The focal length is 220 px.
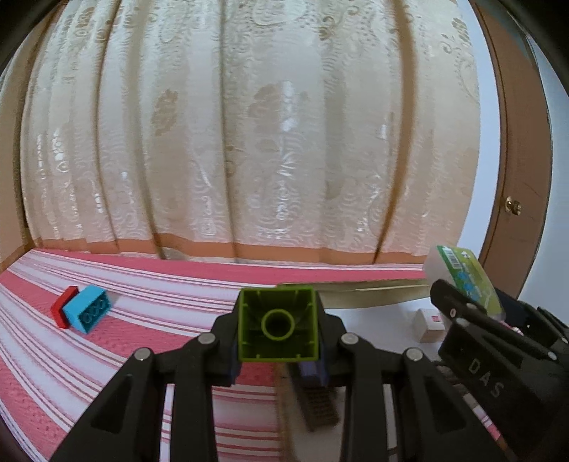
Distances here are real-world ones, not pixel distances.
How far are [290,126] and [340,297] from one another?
0.822 feet

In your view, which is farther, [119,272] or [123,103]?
[119,272]

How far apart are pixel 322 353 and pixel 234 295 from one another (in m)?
0.24

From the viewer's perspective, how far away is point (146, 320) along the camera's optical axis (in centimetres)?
22.6

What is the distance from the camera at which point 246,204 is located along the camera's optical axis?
13.74 inches

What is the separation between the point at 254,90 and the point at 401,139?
0.842 feet

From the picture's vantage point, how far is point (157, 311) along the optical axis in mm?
245

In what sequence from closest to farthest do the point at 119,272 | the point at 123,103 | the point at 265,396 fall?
the point at 265,396, the point at 123,103, the point at 119,272

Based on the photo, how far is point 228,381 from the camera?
0.211ft

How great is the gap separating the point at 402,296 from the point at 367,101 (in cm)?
30.9

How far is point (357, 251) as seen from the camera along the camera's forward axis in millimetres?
396

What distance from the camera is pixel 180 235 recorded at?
0.37 meters

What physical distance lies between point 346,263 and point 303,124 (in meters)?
0.26

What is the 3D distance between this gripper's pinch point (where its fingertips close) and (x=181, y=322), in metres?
0.17

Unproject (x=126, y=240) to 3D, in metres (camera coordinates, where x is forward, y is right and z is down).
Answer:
(0.344, -0.290, -0.004)

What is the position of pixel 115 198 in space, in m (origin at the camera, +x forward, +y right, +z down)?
(0.298, -0.286, -0.078)

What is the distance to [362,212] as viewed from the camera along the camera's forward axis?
0.36 meters

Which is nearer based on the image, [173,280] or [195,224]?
[173,280]

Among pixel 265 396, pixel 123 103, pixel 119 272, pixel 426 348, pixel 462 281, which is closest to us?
pixel 462 281

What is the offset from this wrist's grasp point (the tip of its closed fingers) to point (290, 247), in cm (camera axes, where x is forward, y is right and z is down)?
(25.5, 2.1, -2.6)

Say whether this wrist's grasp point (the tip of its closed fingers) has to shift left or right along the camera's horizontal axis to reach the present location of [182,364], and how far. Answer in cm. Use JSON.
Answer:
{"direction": "left", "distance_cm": 3.2}

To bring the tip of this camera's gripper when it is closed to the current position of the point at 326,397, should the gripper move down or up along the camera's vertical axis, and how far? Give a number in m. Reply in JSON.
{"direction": "down", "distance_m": 0.089}

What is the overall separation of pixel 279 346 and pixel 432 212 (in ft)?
1.43

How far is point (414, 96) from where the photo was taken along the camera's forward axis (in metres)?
0.25

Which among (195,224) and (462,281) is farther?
(195,224)

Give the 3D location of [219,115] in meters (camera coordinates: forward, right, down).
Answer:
(0.275, -0.088, -0.190)

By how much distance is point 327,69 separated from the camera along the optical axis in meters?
0.28
